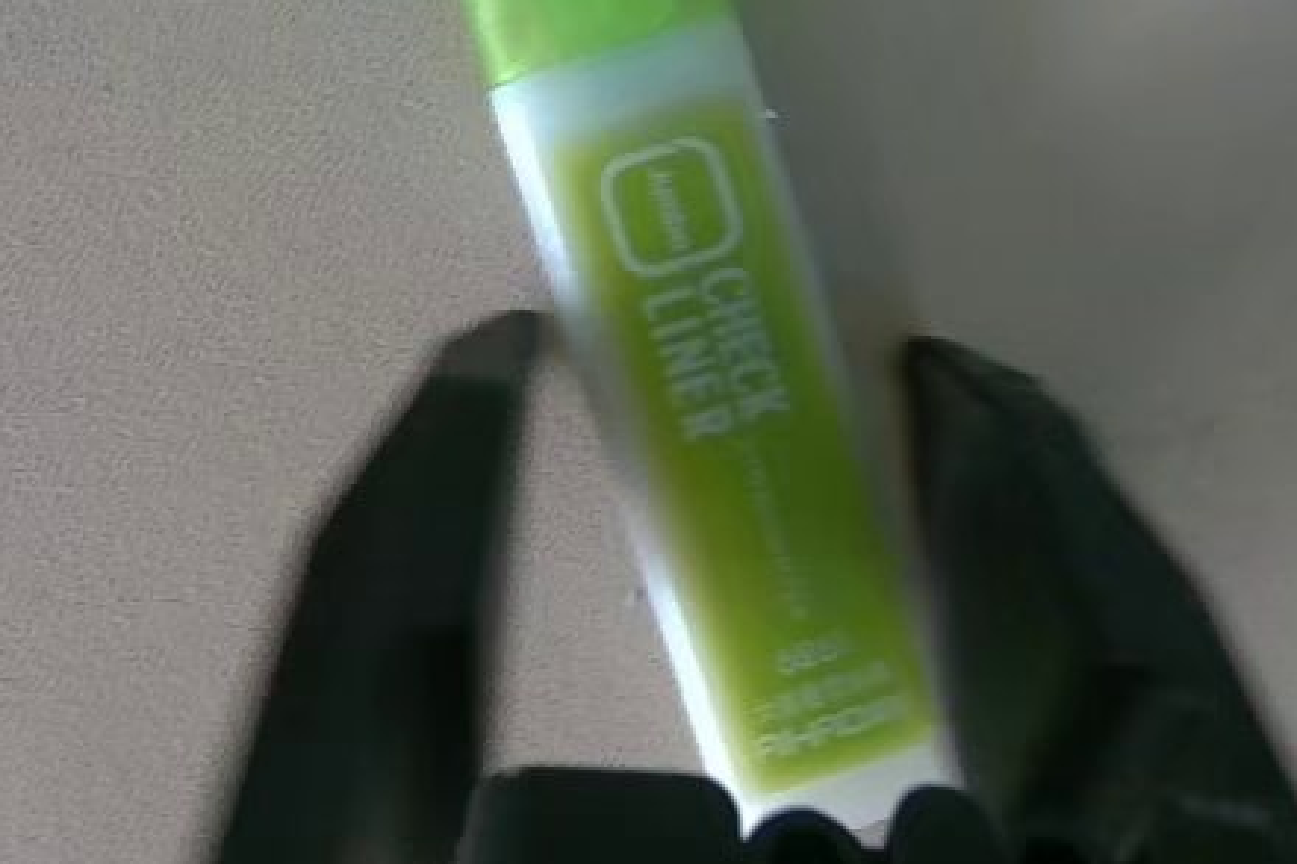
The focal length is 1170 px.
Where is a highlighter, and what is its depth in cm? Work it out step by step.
Pixel: (664, 243)
Endpoints: (559, 307), (801, 232)
Size in the image = √((801 − 559)² + (307 − 232)²) = 253 px
Real size ≈ 2.3 cm
Depth = focal length × real size / size in the image = 1170 × 2.3 / 253 = 10.6 cm
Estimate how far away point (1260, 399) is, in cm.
12.1
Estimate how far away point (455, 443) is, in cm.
9.1
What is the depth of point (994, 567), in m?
0.094
